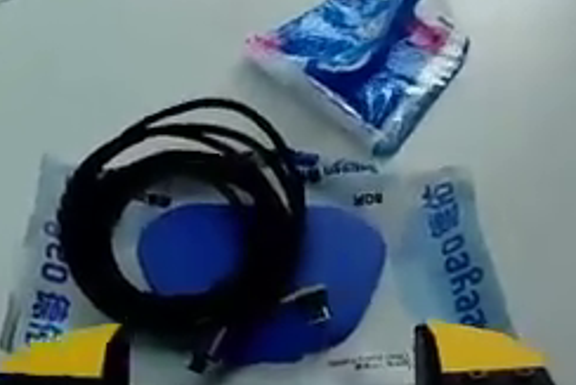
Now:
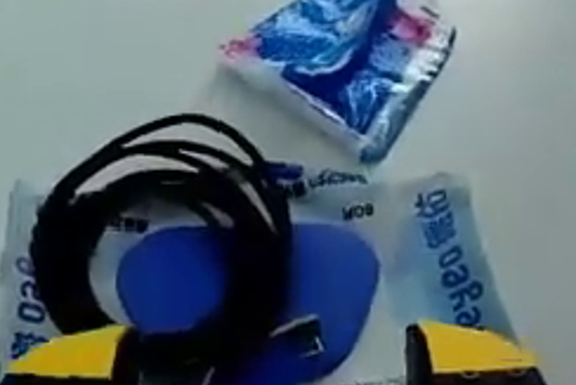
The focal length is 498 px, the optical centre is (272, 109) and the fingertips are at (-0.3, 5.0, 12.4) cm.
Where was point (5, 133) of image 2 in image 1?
[36, 112]
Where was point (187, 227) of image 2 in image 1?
[208, 204]
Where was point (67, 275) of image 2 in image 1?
[91, 242]
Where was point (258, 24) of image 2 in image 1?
[283, 26]
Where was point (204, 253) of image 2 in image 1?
[224, 228]
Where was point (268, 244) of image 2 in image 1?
[283, 223]
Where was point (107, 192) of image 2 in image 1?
[133, 168]
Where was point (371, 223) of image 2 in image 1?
[380, 209]
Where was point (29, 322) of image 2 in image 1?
[52, 281]
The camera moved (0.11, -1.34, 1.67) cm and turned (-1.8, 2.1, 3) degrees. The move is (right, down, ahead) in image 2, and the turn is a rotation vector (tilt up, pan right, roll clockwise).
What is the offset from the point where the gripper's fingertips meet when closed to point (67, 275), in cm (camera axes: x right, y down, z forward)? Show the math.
Match in image 1: (91, 242)
Lens distortion: too large to triangulate
Depth by eye ≈ 19.0 cm
Right of the camera ≈ -8.7 cm
Down from the camera ≈ 7.0 cm
Offset = (right, down, depth) - fingertips = (-8.7, 7.0, 19.0) - (-0.3, 5.0, 12.4) = (-8.4, 2.0, 6.6) cm
Between the fingers? no
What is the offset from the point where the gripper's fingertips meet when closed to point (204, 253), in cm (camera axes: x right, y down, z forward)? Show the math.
Match in image 1: (224, 228)
Lens distortion: too large to triangulate
Depth by eye ≈ 20.4 cm
Right of the camera ≈ -2.9 cm
Down from the camera ≈ 6.1 cm
Offset = (right, down, depth) - fingertips = (-2.9, 6.1, 20.4) - (-0.3, 5.0, 12.4) = (-2.6, 1.1, 8.0) cm
Between the fingers? no
